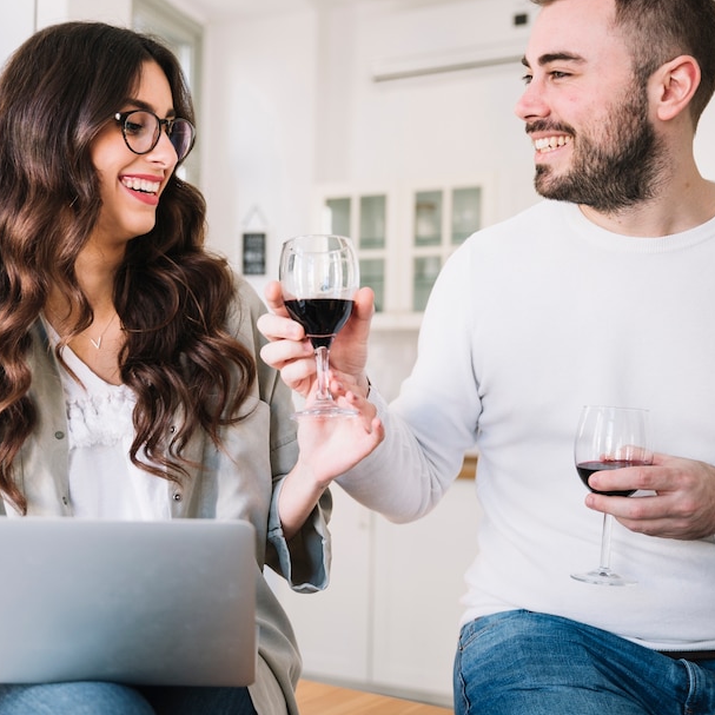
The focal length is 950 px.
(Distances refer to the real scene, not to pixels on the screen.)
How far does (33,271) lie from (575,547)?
1008mm

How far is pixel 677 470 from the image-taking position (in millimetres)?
1285

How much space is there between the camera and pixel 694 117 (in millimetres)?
1715

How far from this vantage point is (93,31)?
168 cm

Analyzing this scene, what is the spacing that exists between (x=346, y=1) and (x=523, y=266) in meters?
3.52

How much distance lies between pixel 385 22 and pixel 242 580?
13.5 feet

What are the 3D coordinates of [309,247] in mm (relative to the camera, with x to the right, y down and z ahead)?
(-63, -142, 1232)

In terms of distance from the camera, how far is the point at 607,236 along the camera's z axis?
1.63m

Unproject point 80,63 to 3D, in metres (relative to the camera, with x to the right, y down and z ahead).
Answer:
(-0.47, -0.50, 1.63)

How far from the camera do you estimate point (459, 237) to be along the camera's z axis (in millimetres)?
4229

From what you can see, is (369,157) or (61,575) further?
(369,157)

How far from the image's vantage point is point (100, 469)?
1.56 metres

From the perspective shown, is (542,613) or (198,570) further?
(542,613)

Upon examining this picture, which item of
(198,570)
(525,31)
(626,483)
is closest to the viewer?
(198,570)

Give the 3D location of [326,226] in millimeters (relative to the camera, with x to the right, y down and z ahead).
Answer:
(-145, -619, 4512)

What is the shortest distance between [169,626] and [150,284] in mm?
827

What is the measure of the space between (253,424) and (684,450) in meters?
0.70

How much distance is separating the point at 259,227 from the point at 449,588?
2.11m

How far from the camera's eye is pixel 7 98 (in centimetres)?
164

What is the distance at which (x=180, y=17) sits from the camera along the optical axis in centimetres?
481

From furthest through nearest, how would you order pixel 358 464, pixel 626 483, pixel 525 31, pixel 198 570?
pixel 525 31 → pixel 358 464 → pixel 626 483 → pixel 198 570

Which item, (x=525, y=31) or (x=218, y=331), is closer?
(x=218, y=331)

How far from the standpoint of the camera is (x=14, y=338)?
1584mm
